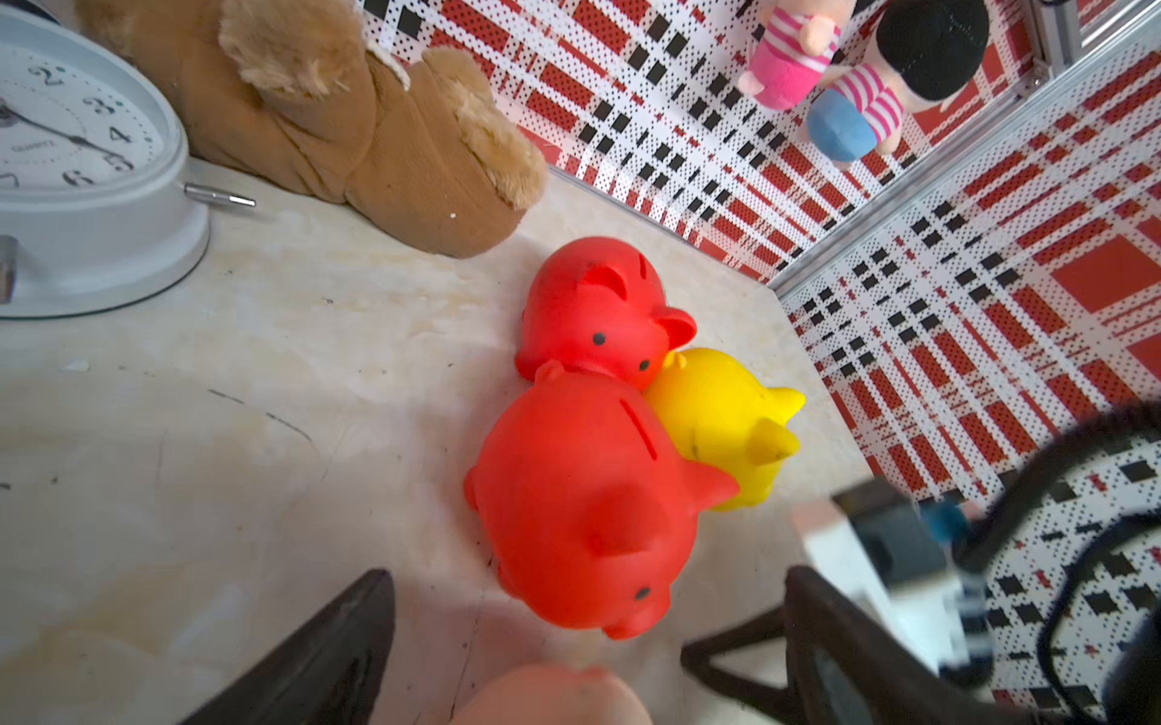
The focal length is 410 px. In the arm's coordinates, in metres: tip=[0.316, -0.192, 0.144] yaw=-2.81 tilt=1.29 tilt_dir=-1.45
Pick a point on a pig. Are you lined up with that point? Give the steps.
Pig: at (586, 494)
Going straight down, the gripper lands at: (408, 670)
Error right in the picture ≈ 0.031 m
Error up in the picture ≈ 0.048 m
Picture right, in the arm's axes = (cos(yaw), sin(yaw)) = (cos(-2.81), sin(-2.81)) = (-0.946, -0.326)
Picture up, in the arm's axes = (-sin(yaw), cos(yaw)) = (0.326, -0.946)
Move = error right · picture right + error up · picture up = 0.031 · (-0.946, -0.326) + 0.048 · (0.326, -0.946) = (-0.014, -0.056) m
Target = tip + move = (0.316, -0.192) + (-0.014, -0.056) = (0.302, -0.248) m
Distance to move = √((-0.014)² + (-0.056)²) = 0.058 m
Lined up (within 0.02 m)? 0.058 ≥ 0.02, so no
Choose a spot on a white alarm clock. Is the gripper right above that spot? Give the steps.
White alarm clock: at (103, 212)
Going straight down, the gripper lands at: (408, 670)
Error right in the picture ≈ -0.168 m
Error up in the picture ≈ 0.118 m
Picture right, in the arm's axes = (cos(yaw), sin(yaw)) = (cos(-2.81), sin(-2.81)) = (-0.946, -0.326)
Picture up, in the arm's axes = (-sin(yaw), cos(yaw)) = (0.326, -0.946)
Move = error right · picture right + error up · picture up = -0.168 · (-0.946, -0.326) + 0.118 · (0.326, -0.946) = (0.197, -0.057) m
Target = tip + move = (0.316, -0.192) + (0.197, -0.057) = (0.513, -0.249) m
Distance to move = √(0.197² + (-0.057)²) = 0.205 m
Lined up (within 0.02 m)? 0.205 ≥ 0.02, so no
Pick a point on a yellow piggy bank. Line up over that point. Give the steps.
Yellow piggy bank: at (723, 416)
Going straight down, the gripper lands at: (408, 670)
Error right in the picture ≈ 0.153 m
Error up in the picture ≈ 0.138 m
Picture right, in the arm's axes = (cos(yaw), sin(yaw)) = (cos(-2.81), sin(-2.81)) = (-0.946, -0.326)
Picture up, in the arm's axes = (-sin(yaw), cos(yaw)) = (0.326, -0.946)
Move = error right · picture right + error up · picture up = 0.153 · (-0.946, -0.326) + 0.138 · (0.326, -0.946) = (-0.100, -0.180) m
Target = tip + move = (0.316, -0.192) + (-0.100, -0.180) = (0.216, -0.372) m
Distance to move = √((-0.100)² + (-0.180)²) = 0.206 m
Lined up before moving (within 0.02 m)? 0.206 ≥ 0.02, so no
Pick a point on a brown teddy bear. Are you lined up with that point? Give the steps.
Brown teddy bear: at (304, 109)
Going straight down, the gripper lands at: (408, 670)
Error right in the picture ≈ -0.131 m
Error up in the picture ≈ 0.182 m
Picture right, in the arm's axes = (cos(yaw), sin(yaw)) = (cos(-2.81), sin(-2.81)) = (-0.946, -0.326)
Picture up, in the arm's axes = (-sin(yaw), cos(yaw)) = (0.326, -0.946)
Move = error right · picture right + error up · picture up = -0.131 · (-0.946, -0.326) + 0.182 · (0.326, -0.946) = (0.183, -0.129) m
Target = tip + move = (0.316, -0.192) + (0.183, -0.129) = (0.499, -0.321) m
Distance to move = √(0.183² + (-0.129)²) = 0.224 m
Lined up (within 0.02 m)? 0.224 ≥ 0.02, so no
